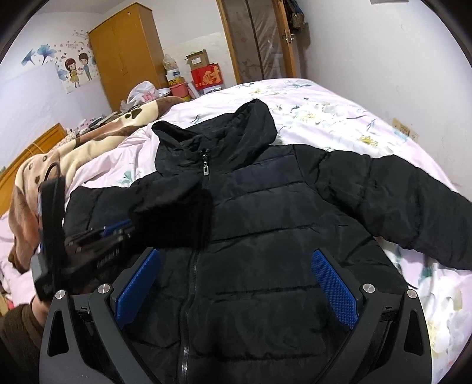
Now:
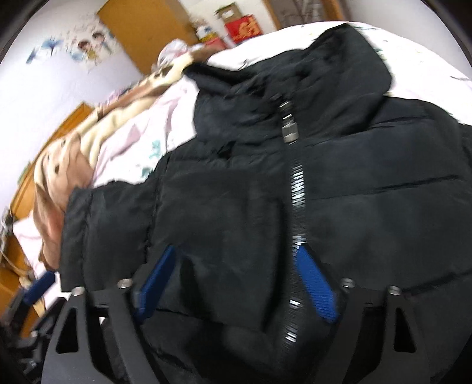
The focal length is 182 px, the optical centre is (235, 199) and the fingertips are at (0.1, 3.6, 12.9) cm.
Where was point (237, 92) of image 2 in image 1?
[183, 145]
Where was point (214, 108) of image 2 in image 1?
[168, 155]
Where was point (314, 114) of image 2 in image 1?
[221, 160]
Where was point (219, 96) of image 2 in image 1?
[172, 147]
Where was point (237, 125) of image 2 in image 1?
[179, 166]
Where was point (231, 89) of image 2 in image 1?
[180, 142]
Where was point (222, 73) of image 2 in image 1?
[176, 130]
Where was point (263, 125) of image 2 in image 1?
[193, 166]
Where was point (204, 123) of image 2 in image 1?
[162, 163]
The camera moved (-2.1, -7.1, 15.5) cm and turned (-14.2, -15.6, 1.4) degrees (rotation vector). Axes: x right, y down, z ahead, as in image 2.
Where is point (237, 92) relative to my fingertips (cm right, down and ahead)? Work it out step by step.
In image 1: (183, 145)
Lens distortion: too large to triangulate
Depth ≈ 20.7 cm
Right of the camera ≈ 0.4 cm
Down from the camera ≈ -13.9 cm
Offset = (right, down, depth) - fingertips = (0.4, -13.9, 20.7) - (0.1, 3.6, 12.9) = (0.3, -17.5, 7.8) cm
Between the fingers? no
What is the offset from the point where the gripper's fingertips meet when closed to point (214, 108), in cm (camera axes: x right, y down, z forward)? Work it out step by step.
In image 1: (168, 155)
Lens distortion: small
Without the rotation = (168, 155) rotated by (14.2, 15.6, -1.4) degrees = (215, 109)
Parallax in x = 215 - 214 = 1 px, too small to triangulate
Depth ≈ 22.1 cm
Right of the camera ≈ -2.8 cm
Down from the camera ≈ -12.1 cm
Offset = (right, down, depth) - fingertips = (-2.8, -12.1, 22.1) - (0.1, 3.6, 12.9) = (-2.9, -15.7, 9.2) cm
Between the fingers? no
